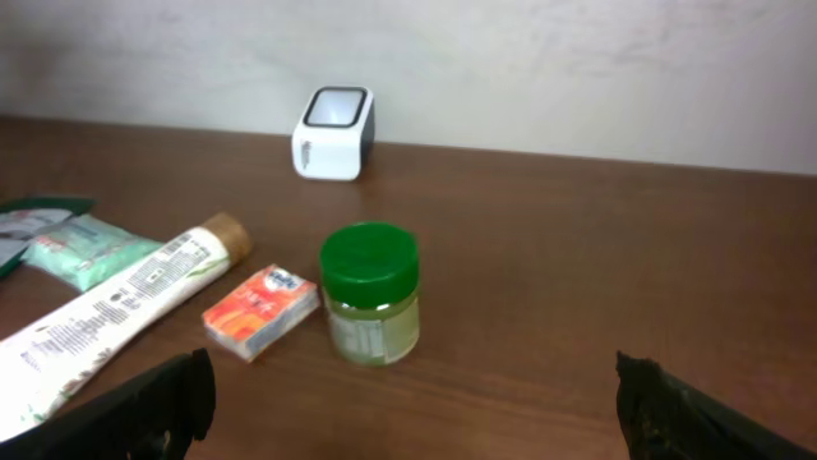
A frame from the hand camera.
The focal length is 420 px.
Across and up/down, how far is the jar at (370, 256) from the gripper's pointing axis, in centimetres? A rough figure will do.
Left by 2 cm and down by 6 cm.
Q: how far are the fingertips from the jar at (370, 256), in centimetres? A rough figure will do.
Approx. 18 cm.
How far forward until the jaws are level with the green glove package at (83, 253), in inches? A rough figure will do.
Approx. 10 in.
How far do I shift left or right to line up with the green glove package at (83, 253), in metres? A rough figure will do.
Left by 0.29 m.
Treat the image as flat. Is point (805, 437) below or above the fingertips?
Below.
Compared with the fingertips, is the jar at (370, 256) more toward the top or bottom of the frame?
Top.
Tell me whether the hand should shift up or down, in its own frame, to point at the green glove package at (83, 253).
Down.
